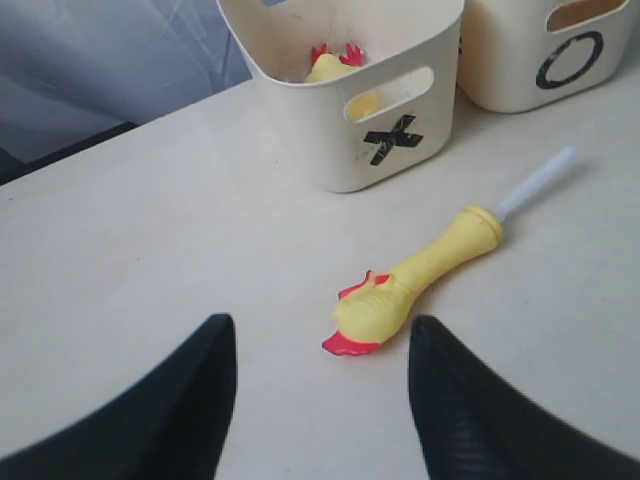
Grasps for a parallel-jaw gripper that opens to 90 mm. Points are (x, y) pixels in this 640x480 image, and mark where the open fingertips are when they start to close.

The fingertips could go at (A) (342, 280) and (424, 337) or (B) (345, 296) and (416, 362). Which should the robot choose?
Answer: A

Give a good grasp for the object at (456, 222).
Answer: [[379, 265], [429, 307]]

